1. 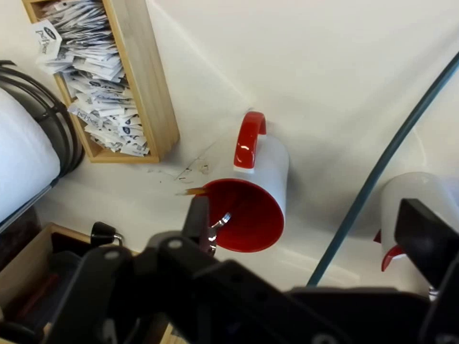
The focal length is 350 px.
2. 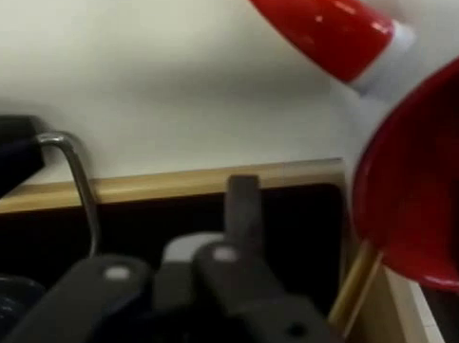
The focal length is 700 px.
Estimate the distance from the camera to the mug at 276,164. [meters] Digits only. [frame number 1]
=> 0.352
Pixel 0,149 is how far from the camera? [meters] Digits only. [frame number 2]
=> 0.270
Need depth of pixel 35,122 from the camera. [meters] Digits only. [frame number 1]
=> 0.419
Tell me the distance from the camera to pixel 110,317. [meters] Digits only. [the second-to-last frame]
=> 0.084
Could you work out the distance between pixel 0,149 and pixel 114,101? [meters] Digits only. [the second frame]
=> 0.048
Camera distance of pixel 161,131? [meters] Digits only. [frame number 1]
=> 0.382
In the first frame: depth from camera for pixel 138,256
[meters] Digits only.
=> 0.116
